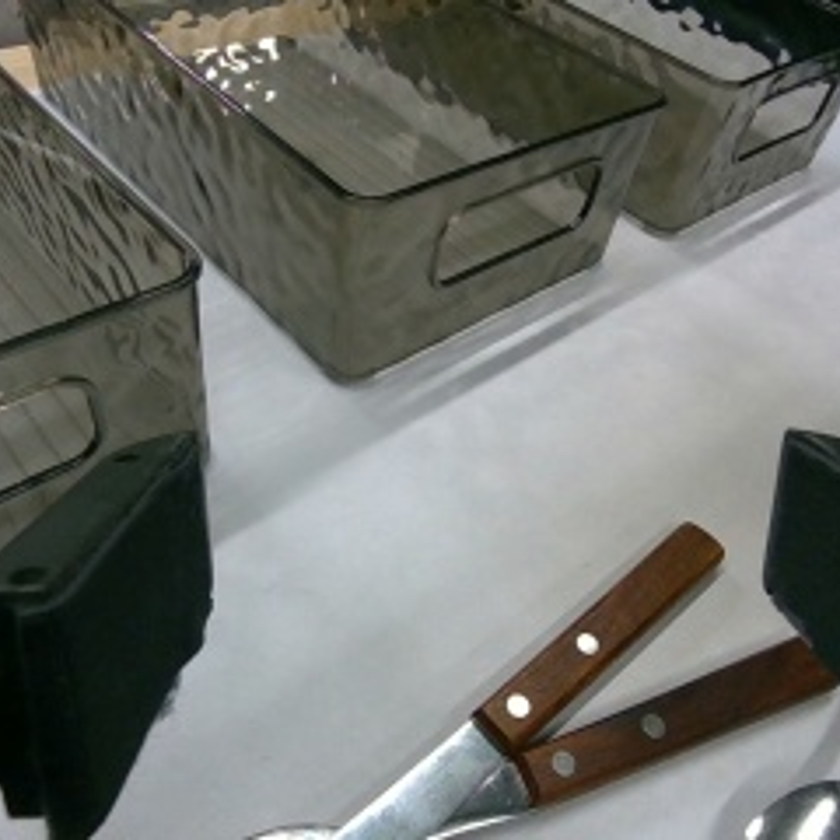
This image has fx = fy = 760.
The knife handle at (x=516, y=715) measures 15 mm across.
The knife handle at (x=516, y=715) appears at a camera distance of 188 mm.
